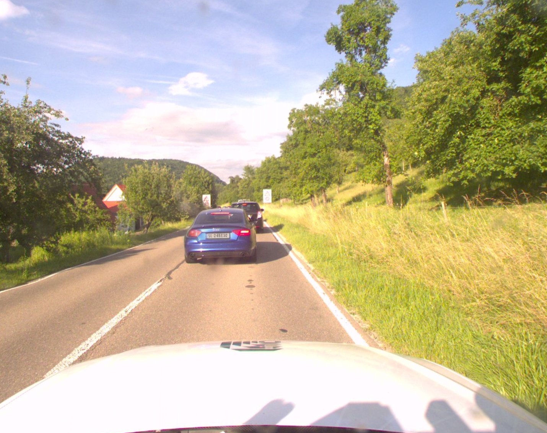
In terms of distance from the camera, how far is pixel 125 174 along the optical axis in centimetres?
3236

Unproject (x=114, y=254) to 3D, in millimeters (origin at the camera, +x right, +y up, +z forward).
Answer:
(-5582, -1288, 12537)

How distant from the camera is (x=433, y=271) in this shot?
6124mm

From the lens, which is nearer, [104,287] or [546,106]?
[104,287]

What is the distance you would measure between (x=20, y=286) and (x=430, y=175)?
40.9 feet

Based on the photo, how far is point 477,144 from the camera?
37.0ft

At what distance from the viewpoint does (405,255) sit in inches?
260

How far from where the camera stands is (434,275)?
602cm

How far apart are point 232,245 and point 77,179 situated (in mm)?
9229

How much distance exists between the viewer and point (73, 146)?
1402cm

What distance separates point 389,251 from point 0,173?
38.7ft

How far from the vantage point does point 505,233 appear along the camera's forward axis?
5631 millimetres

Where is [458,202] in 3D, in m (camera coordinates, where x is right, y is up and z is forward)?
(7.07, 0.54, 14.95)

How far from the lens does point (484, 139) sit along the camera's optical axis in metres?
11.1

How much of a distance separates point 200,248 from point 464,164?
8.14 m

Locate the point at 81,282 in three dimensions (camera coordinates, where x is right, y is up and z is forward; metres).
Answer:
(-3.94, -1.32, 7.33)

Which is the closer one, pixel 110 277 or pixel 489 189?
pixel 110 277

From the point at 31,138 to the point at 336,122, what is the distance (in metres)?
11.7

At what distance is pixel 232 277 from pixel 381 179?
10.5 metres

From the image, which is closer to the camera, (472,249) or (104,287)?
(472,249)

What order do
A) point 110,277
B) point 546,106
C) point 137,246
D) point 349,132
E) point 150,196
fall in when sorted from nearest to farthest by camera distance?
point 110,277 < point 546,106 < point 137,246 < point 349,132 < point 150,196

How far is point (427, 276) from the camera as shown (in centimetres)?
620

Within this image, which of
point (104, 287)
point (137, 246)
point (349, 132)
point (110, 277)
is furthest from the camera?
point (349, 132)
